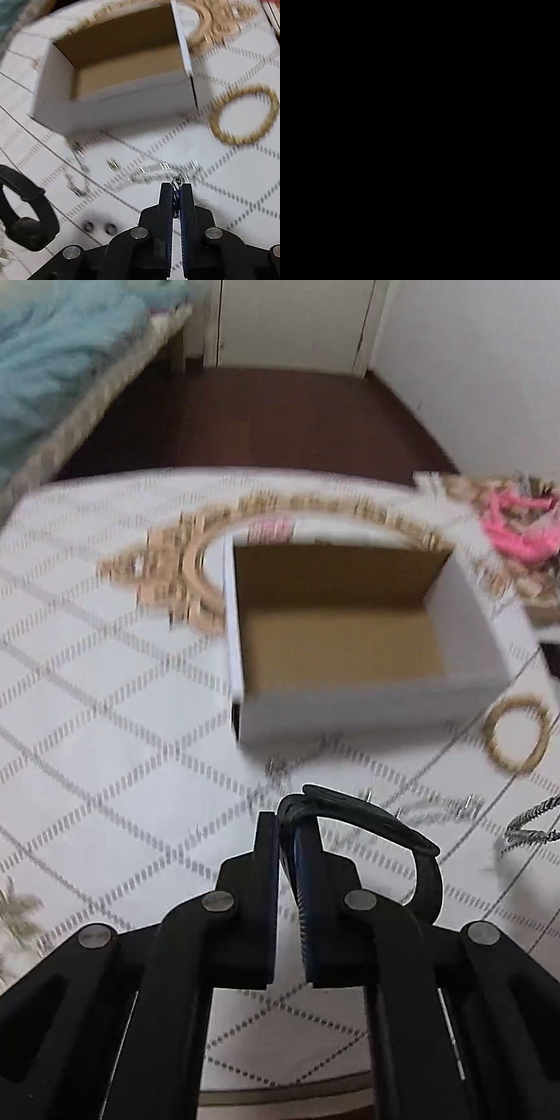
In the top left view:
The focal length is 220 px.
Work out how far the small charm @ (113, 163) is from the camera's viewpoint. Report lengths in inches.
Roughly 9.8 inches.
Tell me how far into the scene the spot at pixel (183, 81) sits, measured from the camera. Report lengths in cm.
18.6 centimeters, roughly.
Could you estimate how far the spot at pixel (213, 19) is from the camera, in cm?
Close to 27.7 centimeters.
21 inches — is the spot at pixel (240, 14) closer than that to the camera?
Yep.
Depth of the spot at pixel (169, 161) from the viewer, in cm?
Looks like 22.9 centimeters.
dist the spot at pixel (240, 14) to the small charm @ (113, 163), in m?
The distance is about 0.282 meters.
